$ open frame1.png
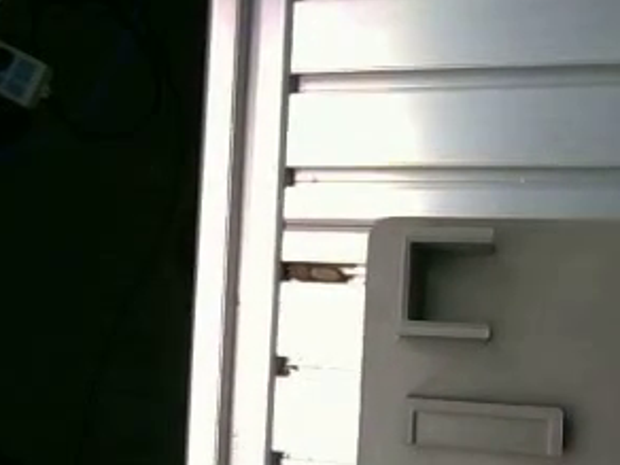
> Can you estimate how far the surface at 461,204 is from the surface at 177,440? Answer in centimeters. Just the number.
81.0
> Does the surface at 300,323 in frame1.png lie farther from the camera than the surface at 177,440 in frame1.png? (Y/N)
N
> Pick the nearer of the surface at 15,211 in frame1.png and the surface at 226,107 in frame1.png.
surface at 226,107 in frame1.png
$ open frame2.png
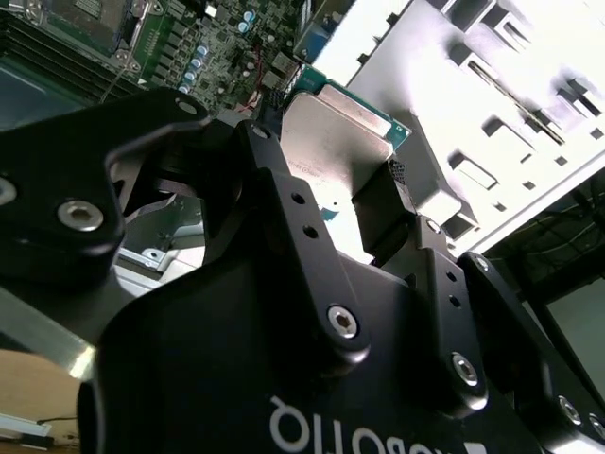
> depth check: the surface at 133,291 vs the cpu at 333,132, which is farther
cpu at 333,132
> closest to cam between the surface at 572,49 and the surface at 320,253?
surface at 320,253
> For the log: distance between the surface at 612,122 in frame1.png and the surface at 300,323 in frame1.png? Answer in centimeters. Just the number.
14.2
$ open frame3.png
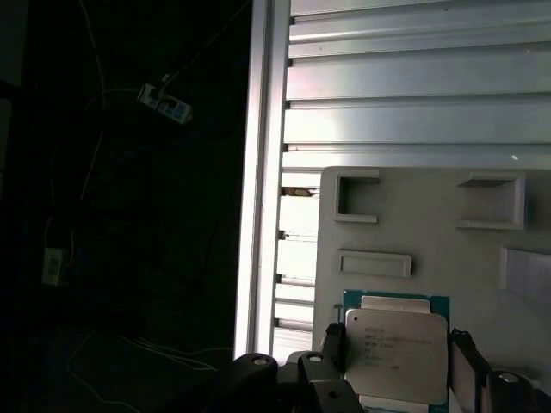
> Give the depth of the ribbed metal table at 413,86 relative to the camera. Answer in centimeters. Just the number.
28.3
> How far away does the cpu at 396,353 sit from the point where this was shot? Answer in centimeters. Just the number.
13.7
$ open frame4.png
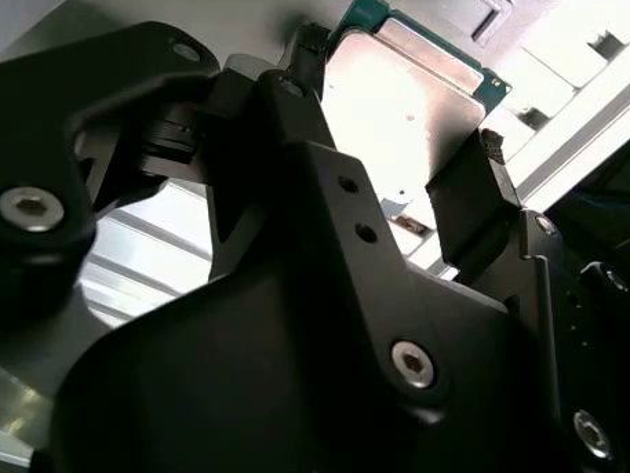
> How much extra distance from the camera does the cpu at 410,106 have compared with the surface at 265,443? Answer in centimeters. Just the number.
8.9
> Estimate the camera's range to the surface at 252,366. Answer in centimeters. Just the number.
6.8
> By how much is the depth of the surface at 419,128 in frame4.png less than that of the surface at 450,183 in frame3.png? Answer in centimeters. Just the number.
11.2
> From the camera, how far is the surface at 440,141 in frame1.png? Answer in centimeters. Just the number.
34.8
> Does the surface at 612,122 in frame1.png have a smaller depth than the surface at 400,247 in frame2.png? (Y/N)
N
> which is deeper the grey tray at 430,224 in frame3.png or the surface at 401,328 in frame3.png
grey tray at 430,224 in frame3.png
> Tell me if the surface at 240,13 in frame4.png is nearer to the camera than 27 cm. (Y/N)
Y
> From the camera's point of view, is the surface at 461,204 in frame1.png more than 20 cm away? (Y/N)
Y
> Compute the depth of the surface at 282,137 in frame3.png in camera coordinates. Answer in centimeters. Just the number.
30.8
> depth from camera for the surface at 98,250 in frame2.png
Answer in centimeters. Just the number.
6.1
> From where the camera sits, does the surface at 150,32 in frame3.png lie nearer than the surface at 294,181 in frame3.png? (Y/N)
N
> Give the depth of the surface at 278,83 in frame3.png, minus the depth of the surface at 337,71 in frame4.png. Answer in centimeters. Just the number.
16.5
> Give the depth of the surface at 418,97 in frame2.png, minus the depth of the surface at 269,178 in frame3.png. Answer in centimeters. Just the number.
5.2
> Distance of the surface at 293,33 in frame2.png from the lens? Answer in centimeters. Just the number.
31.6
